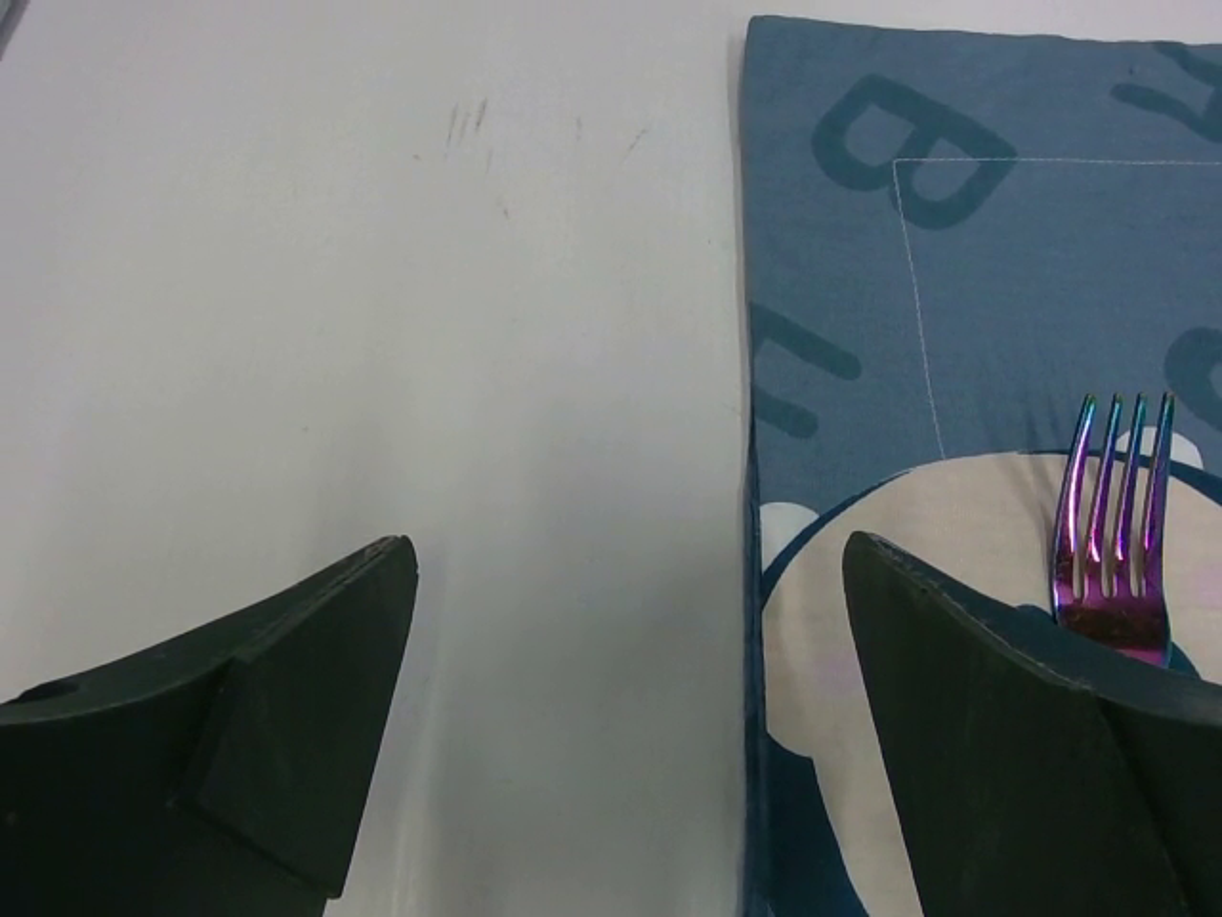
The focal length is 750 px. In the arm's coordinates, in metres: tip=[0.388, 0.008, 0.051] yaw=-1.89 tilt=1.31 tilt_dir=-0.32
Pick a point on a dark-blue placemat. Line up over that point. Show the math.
Dark-blue placemat: pixel (896, 344)
Going straight down, the gripper lands at: (626, 598)
Offset right in the image ≈ 0.074 m
Offset up in the image ≈ 0.071 m
Image right, in the arm's axes = (cos(yaw), sin(yaw)) = (cos(-1.89), sin(-1.89)) = (-0.314, -0.949)
Image up, in the arm's axes = (-sin(yaw), cos(yaw)) = (0.949, -0.314)
Move = offset right · image right + offset up · image up = 0.074 · (-0.314, -0.949) + 0.071 · (0.949, -0.314) = (0.044, -0.093) m
Goal = tip + move = (0.388, 0.008) + (0.044, -0.093) = (0.432, -0.085) m
Length of the move = √(0.044² + (-0.093)²) = 0.103 m
Lined up before moving (within 0.02 m)? 0.103 ≥ 0.02, so no
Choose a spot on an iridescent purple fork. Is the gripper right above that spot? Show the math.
Iridescent purple fork: pixel (1117, 514)
Going straight down, the gripper lands at: (626, 598)
Offset right in the image ≈ 0.122 m
Offset up in the image ≈ 0.022 m
Image right, in the arm's axes = (cos(yaw), sin(yaw)) = (cos(-1.89), sin(-1.89)) = (-0.314, -0.949)
Image up, in the arm's axes = (-sin(yaw), cos(yaw)) = (0.949, -0.314)
Move = offset right · image right + offset up · image up = 0.122 · (-0.314, -0.949) + 0.022 · (0.949, -0.314) = (-0.017, -0.123) m
Goal = tip + move = (0.388, 0.008) + (-0.017, -0.123) = (0.371, -0.115) m
Length of the move = √((-0.017)² + (-0.123)²) = 0.124 m
Lined up (within 0.02 m)? 0.124 ≥ 0.02, so no
